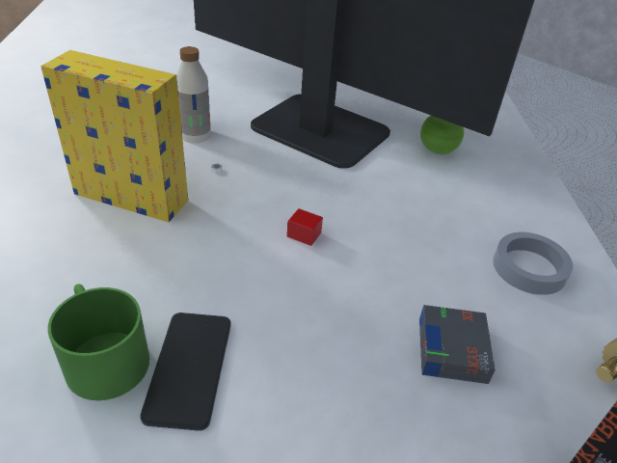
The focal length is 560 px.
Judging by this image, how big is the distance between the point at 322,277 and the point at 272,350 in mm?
137

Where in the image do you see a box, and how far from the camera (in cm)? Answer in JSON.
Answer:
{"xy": [120, 132], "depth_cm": 72.7}

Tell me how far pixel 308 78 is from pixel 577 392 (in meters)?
0.620

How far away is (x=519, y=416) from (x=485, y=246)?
0.905 ft

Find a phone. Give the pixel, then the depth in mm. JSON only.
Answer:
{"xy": [187, 372], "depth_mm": 603}

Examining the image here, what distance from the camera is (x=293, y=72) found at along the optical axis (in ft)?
3.952

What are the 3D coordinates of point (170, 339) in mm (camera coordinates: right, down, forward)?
(-158, 123, 636)

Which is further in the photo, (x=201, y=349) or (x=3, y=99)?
(x=3, y=99)

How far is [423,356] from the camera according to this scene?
633mm

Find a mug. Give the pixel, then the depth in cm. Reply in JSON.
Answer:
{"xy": [95, 332], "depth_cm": 63.3}

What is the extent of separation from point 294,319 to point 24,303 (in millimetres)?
327

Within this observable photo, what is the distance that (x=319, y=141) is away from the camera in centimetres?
97.9

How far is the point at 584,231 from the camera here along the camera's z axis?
849mm

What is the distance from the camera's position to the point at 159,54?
1.230 metres

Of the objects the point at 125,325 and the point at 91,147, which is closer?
the point at 125,325

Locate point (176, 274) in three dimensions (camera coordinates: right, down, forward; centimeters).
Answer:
(-17.2, 5.6, 72.5)

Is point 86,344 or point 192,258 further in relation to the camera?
point 192,258

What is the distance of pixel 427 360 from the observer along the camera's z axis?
0.613 meters

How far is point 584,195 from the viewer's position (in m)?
2.577

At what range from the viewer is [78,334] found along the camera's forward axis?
2.020ft
